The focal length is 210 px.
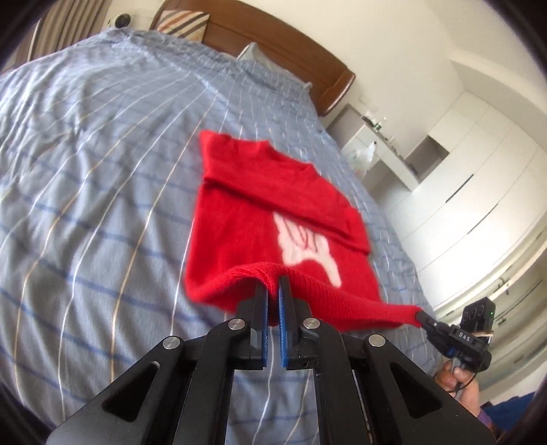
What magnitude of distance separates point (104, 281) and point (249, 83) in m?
1.156

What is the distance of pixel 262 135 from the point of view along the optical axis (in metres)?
0.518

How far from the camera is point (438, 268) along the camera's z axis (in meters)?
1.596

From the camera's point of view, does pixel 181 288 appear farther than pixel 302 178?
No

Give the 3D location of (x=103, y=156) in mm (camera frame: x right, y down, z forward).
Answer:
(-215, -89, 196)

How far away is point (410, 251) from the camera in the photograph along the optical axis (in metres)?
1.934

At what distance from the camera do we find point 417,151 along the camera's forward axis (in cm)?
217.2

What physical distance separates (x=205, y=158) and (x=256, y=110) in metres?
0.517

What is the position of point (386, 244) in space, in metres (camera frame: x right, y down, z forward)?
(0.330, 0.050, 0.533)

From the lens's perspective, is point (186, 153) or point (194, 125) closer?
point (186, 153)

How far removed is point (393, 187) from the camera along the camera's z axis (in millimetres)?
2342

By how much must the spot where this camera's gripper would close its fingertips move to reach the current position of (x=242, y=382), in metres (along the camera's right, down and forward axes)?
(-0.025, 0.105, 0.020)

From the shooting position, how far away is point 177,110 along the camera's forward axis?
36.9 centimetres

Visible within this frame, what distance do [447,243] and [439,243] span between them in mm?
86

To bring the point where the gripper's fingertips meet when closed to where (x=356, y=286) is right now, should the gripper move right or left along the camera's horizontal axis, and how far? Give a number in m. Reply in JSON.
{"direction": "right", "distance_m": 0.143}

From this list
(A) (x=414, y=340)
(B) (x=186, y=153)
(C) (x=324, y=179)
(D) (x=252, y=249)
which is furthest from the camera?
(C) (x=324, y=179)

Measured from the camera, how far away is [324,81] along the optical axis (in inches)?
58.48

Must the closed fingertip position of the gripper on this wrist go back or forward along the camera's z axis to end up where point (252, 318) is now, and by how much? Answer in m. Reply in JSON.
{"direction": "back", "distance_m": 0.052}

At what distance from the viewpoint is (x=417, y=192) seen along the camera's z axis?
2.012 meters

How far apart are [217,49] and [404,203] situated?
8.168 ft

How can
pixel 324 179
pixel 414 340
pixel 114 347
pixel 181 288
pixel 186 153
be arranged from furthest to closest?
pixel 324 179 → pixel 414 340 → pixel 186 153 → pixel 181 288 → pixel 114 347

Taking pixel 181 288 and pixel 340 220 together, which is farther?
pixel 340 220

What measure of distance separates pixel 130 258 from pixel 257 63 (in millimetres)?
1524

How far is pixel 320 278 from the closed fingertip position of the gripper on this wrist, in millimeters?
165

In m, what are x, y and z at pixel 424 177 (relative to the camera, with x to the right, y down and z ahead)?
(2.156, -0.697, 2.332)

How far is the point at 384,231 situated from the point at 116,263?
2.073 feet

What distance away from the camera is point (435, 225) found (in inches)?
68.52
